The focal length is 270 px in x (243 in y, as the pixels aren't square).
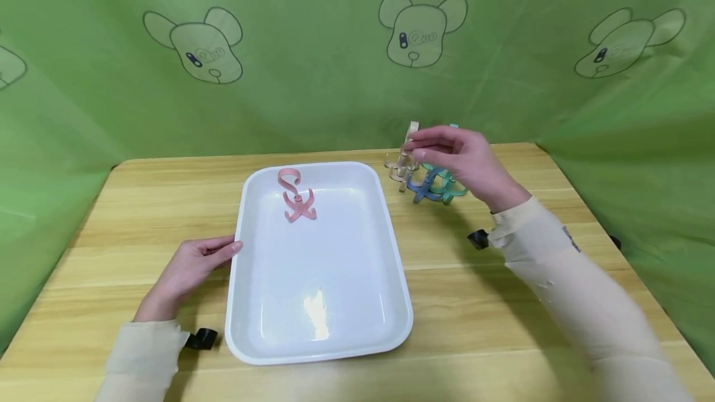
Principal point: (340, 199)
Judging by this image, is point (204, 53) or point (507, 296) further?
point (507, 296)

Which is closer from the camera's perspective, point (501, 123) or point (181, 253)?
point (181, 253)

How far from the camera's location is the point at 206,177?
599 millimetres

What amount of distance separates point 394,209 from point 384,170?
0.11 m

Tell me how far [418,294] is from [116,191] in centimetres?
64.1

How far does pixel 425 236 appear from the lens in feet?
1.62

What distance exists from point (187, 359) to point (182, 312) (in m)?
0.07

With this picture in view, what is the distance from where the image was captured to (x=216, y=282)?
456mm

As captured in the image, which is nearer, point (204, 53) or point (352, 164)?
point (204, 53)

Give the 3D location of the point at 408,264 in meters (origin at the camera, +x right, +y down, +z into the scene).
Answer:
(0.116, 0.124, 0.461)

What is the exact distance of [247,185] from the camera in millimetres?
490

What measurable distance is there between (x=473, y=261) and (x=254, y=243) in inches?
15.04

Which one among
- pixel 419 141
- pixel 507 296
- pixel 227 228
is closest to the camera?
pixel 419 141

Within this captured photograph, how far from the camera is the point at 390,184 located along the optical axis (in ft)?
1.91

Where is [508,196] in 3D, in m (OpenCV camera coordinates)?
(0.194, -0.004, 0.311)

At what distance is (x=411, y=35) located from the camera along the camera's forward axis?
0.40m

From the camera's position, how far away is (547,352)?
399mm

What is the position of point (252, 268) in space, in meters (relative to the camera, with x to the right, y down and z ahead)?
(-0.149, 0.128, 0.454)

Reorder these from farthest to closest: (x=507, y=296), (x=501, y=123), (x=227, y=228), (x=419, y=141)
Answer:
1. (x=501, y=123)
2. (x=227, y=228)
3. (x=507, y=296)
4. (x=419, y=141)

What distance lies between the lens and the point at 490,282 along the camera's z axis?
45.1cm

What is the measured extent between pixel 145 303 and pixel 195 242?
10.1 cm

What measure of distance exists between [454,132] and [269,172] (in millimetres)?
331

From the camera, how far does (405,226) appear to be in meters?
0.51
